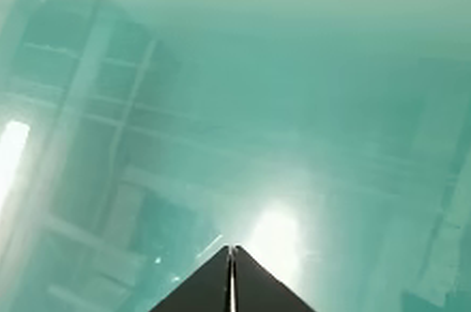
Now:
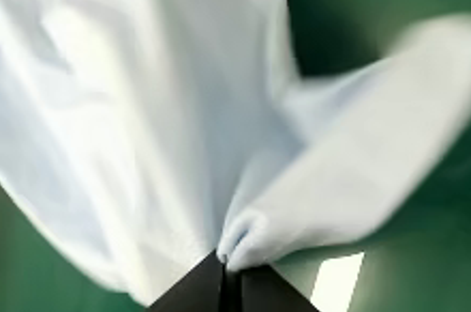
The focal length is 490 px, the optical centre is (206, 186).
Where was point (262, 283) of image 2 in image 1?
on the gripper
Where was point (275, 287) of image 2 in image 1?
on the gripper
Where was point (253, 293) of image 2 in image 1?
on the gripper
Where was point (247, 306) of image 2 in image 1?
on the gripper
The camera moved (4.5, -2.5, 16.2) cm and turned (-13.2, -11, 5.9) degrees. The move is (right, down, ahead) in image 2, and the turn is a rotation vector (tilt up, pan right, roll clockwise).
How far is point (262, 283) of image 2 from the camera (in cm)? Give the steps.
In image 1: it moves with the camera, so can't triangulate
Depth: about 13.7 cm
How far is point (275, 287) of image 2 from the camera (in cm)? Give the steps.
In image 1: it moves with the camera, so can't triangulate
Depth: about 13.3 cm
